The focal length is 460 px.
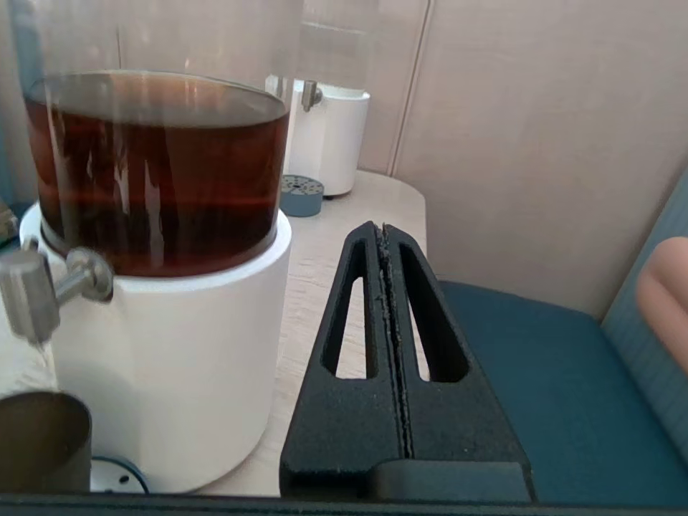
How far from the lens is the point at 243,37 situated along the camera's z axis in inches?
10.28

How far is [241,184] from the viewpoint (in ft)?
0.994

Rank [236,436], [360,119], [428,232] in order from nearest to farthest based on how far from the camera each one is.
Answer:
[236,436]
[360,119]
[428,232]

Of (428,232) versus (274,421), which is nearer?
(274,421)

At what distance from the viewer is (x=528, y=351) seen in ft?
3.877

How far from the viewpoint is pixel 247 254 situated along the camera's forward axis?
1.105ft

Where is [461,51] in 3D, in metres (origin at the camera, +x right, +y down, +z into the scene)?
(0.287, -0.505, 1.132)

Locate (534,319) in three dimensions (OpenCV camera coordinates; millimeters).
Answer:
(545, 176, 1320)

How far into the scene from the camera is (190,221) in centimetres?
29.6

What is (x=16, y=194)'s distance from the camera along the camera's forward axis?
1386 mm

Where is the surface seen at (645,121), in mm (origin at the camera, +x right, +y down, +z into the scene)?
(743, -337, 1139)

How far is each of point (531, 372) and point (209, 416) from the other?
0.946 metres

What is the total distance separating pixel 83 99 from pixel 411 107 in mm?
1056

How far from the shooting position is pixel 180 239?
0.300 m

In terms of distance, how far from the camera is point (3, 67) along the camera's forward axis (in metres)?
1.292

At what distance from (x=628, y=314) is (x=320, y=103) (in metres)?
0.989

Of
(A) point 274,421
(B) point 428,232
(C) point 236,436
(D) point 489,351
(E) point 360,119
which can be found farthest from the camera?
(B) point 428,232

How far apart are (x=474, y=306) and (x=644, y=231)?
19.82 inches

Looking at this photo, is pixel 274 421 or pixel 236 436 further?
pixel 274 421

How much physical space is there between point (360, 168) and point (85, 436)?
1.099 metres

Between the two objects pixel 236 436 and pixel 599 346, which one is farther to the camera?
pixel 599 346

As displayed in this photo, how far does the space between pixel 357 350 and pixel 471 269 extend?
2.886 feet

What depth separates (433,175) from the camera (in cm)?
129.0
